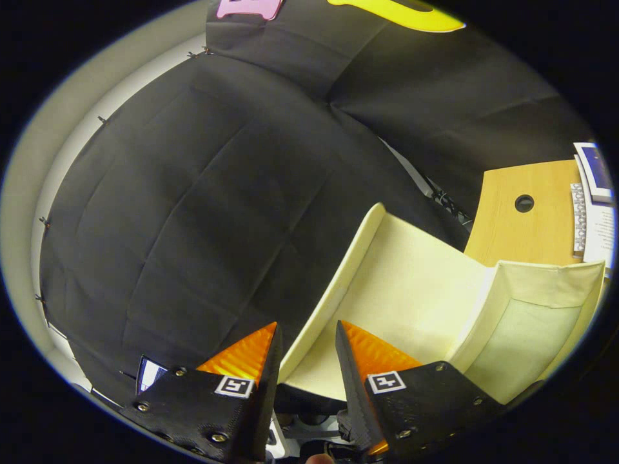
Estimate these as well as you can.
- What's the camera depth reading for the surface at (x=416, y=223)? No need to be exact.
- 77 cm
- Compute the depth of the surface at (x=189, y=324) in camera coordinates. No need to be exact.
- 55 cm
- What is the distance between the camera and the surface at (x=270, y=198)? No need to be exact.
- 64 cm
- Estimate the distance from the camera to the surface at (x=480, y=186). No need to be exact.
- 55 cm
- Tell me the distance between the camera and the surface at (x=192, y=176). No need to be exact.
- 57 cm
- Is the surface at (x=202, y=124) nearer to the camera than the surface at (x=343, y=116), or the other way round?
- the surface at (x=202, y=124)
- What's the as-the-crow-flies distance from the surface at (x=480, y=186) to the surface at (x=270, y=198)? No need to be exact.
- 73 cm
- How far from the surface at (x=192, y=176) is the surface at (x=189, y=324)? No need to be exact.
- 55 cm
